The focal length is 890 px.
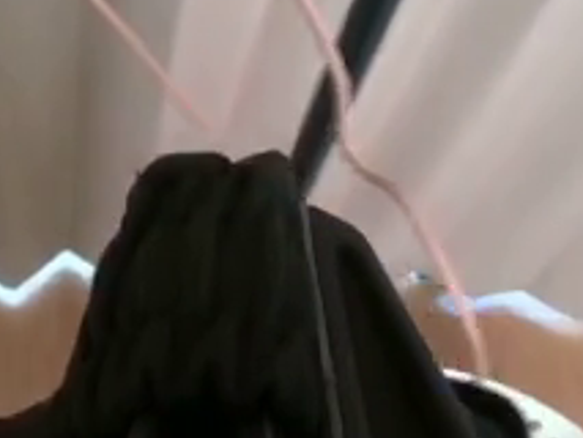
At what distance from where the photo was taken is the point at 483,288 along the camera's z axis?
60.51 inches

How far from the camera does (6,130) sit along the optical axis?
42.61 inches

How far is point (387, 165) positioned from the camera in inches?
48.63

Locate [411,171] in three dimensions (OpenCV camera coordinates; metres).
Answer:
(0.158, -0.063, 1.236)

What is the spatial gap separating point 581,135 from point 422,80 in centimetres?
23.9

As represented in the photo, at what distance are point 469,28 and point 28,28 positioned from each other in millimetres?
488

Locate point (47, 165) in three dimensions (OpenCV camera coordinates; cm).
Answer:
(-34.0, -7.3, 119.2)

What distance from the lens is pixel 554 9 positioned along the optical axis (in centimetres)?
98.8

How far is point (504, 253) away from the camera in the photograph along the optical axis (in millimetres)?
1432

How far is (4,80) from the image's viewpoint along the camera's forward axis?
101.3 cm

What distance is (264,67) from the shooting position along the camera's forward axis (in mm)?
1075

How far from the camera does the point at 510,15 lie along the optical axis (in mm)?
993

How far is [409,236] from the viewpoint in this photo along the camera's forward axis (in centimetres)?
137.7

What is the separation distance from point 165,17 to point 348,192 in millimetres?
435

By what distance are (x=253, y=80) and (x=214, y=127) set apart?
0.10 metres

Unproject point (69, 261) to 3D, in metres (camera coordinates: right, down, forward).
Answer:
(-0.372, 0.071, 1.427)

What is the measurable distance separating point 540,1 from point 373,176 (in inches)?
12.40
